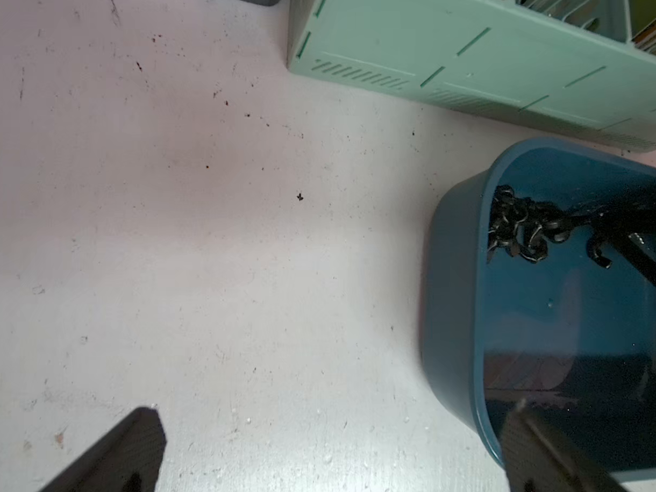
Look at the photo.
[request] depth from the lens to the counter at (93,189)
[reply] roughly 178 mm
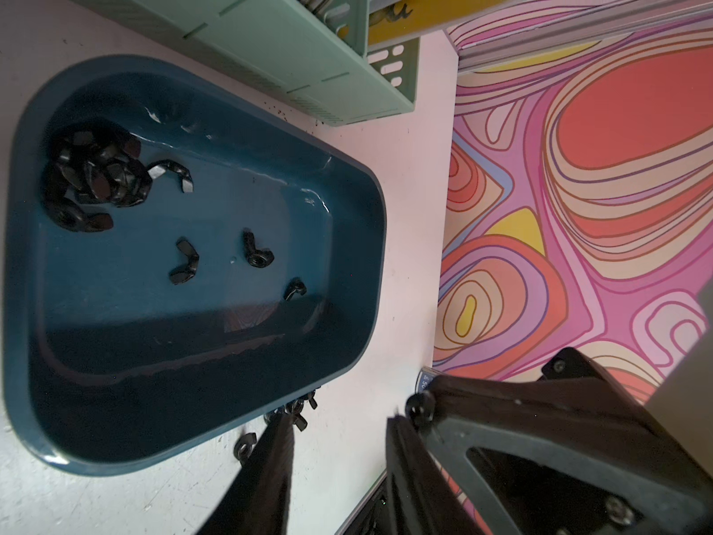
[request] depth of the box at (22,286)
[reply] roughly 89 mm
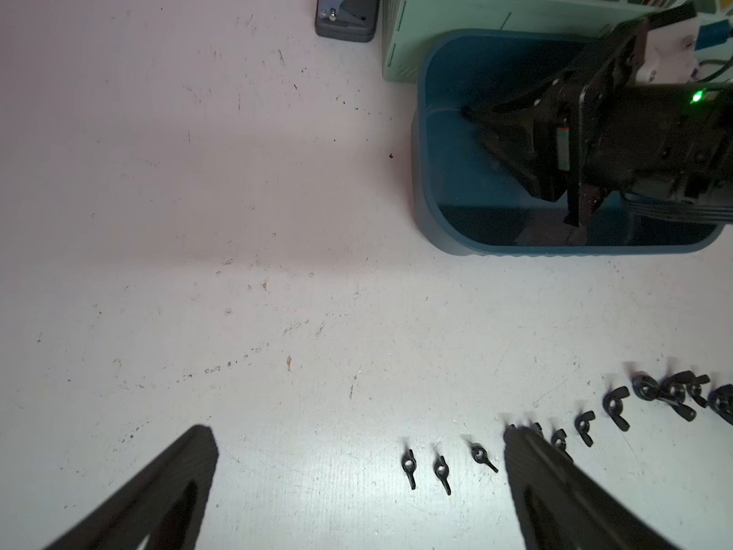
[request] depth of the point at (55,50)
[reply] roughly 255 mm
